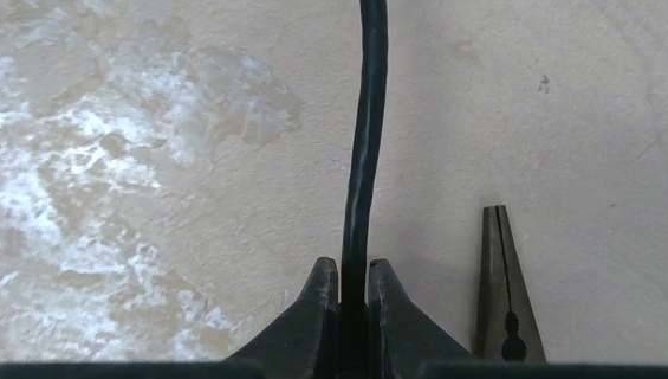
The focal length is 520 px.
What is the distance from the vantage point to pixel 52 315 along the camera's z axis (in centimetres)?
16.2

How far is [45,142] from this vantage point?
16.2 cm

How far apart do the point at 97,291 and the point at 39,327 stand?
2.1cm

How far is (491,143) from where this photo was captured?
0.17 m

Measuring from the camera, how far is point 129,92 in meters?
0.16

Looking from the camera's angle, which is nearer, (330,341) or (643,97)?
(330,341)

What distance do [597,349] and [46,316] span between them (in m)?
0.18

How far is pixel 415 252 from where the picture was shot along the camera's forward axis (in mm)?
165

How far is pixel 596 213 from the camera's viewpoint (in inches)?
6.54

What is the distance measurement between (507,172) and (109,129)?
4.97 inches

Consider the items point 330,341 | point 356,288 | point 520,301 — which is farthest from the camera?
point 520,301

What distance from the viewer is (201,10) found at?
16.2cm

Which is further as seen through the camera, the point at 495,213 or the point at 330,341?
the point at 495,213

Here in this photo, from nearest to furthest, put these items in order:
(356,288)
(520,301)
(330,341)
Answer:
1. (330,341)
2. (356,288)
3. (520,301)

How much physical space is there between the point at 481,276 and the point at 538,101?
6.0 centimetres

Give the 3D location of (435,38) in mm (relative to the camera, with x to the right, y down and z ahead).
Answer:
(33, -48, 164)

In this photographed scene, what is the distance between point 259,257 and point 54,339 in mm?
69

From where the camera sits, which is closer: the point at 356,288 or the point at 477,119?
the point at 356,288

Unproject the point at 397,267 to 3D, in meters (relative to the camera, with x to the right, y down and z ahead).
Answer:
(0.021, 0.025, 0.164)

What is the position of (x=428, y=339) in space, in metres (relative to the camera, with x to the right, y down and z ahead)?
(0.018, 0.029, 0.096)

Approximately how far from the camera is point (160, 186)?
163 millimetres

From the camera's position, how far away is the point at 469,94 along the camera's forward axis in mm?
165

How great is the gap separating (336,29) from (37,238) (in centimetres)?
11.3
